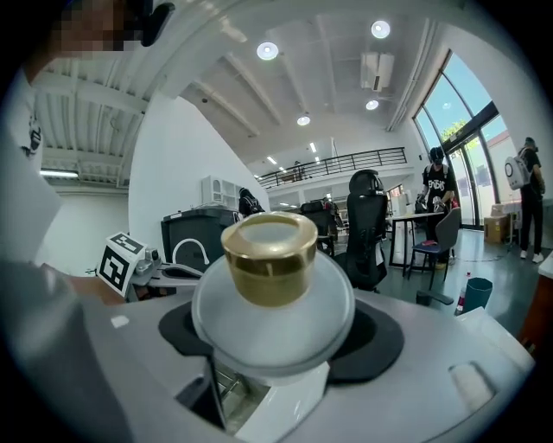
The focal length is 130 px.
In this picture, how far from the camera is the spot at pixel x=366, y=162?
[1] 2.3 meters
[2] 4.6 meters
2
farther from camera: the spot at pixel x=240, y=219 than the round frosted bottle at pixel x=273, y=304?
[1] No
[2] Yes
2
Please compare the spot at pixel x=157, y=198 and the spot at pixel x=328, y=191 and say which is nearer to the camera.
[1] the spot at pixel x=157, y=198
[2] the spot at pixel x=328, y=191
1
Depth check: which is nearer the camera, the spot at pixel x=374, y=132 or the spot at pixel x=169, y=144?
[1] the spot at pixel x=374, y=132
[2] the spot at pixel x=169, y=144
2
